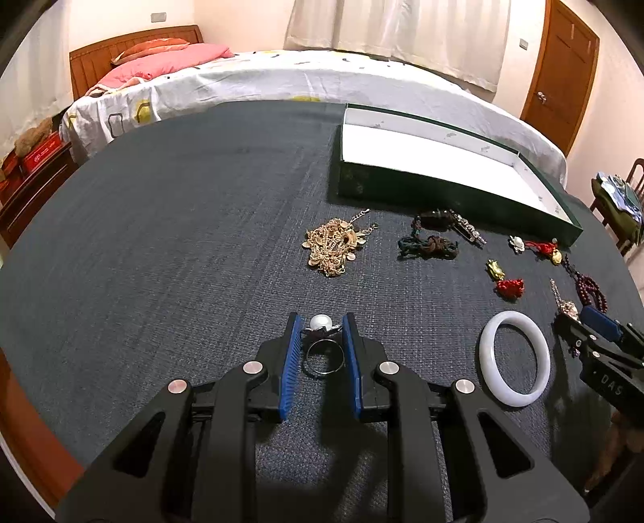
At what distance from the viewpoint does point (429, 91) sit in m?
0.464

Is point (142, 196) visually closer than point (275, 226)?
No

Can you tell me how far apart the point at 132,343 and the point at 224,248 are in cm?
9.2

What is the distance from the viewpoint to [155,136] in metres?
0.307

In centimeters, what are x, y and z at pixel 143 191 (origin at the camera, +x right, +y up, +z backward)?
(-19.1, 7.3, -20.7)

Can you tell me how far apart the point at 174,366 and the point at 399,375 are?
114 mm

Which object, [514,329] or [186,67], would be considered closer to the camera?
[514,329]

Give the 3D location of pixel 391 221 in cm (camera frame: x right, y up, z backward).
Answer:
(5.6, 3.1, -19.6)

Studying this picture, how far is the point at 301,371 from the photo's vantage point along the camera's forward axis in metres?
0.116

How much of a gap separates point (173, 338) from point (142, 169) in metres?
0.243

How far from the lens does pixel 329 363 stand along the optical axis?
0.120 m

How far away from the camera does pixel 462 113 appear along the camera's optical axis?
0.473m

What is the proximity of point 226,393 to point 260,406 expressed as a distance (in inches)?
0.43

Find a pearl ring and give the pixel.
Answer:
[322,346]

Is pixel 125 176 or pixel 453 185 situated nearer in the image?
pixel 453 185

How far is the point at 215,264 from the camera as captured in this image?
155 millimetres

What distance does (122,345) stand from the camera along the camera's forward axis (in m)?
0.109

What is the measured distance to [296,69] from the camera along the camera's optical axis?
48.6cm
